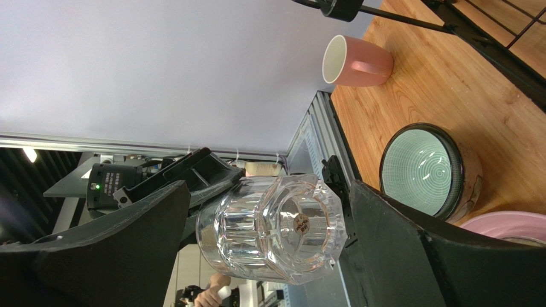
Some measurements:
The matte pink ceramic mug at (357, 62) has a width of 0.077 metres.
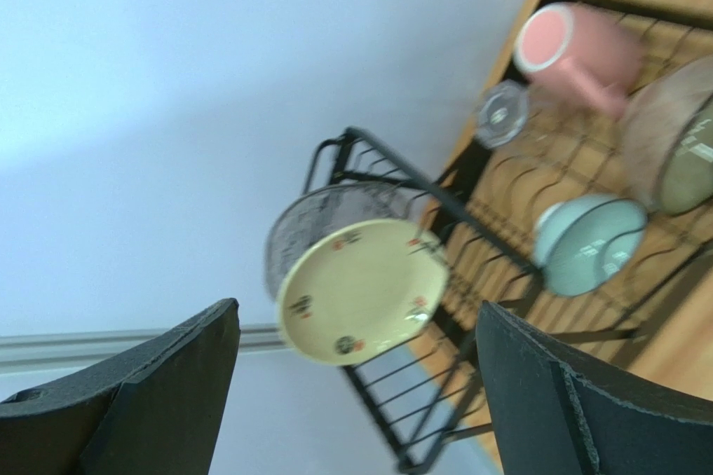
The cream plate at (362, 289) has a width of 0.152 metres.
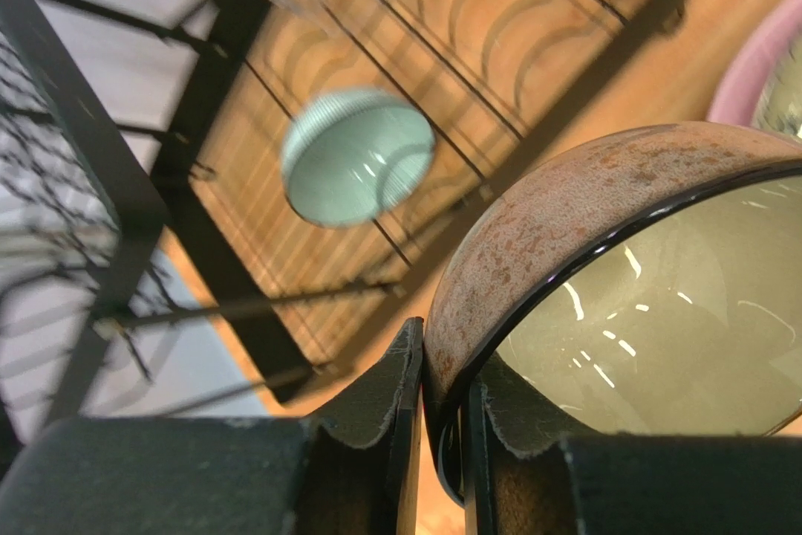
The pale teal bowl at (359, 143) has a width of 0.111 metres.
